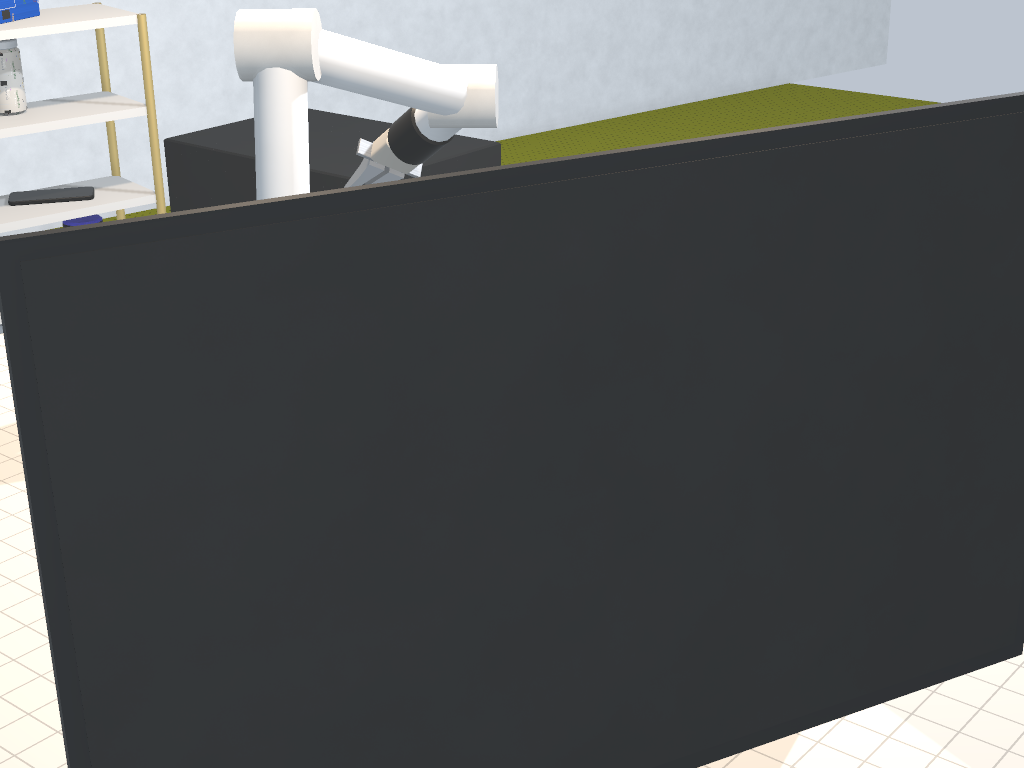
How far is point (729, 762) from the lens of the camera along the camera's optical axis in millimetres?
1058

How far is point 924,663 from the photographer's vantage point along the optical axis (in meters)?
0.933

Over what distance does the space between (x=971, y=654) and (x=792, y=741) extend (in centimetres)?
17.6

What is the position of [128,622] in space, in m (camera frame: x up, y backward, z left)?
(-0.104, -0.673, 0.167)

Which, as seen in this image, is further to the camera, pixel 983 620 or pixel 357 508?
pixel 983 620

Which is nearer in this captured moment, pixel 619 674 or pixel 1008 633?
pixel 619 674

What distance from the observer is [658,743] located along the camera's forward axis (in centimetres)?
85.0

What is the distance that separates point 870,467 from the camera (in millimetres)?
855

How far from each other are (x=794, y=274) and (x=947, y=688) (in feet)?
1.590

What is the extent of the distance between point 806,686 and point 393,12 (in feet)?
14.310

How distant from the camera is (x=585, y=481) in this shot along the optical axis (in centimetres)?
76.5

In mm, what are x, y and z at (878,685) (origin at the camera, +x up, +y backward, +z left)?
(-180, -920, -219)

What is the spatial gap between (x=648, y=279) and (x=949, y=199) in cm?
18.8

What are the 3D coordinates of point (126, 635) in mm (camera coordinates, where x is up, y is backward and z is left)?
(-110, -675, 169)

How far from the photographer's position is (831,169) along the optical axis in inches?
30.40

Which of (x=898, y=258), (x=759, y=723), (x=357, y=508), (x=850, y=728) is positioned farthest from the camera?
(x=850, y=728)

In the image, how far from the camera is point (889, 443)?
0.856 meters

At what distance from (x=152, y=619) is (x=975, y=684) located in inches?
27.28

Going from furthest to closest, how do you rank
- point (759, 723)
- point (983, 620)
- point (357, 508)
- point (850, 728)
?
point (850, 728) → point (983, 620) → point (759, 723) → point (357, 508)

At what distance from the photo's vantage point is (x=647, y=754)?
2.784 feet

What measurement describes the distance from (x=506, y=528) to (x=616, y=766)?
0.572ft

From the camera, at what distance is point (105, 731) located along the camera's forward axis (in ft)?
2.250

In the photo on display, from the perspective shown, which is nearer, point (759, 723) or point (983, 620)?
point (759, 723)
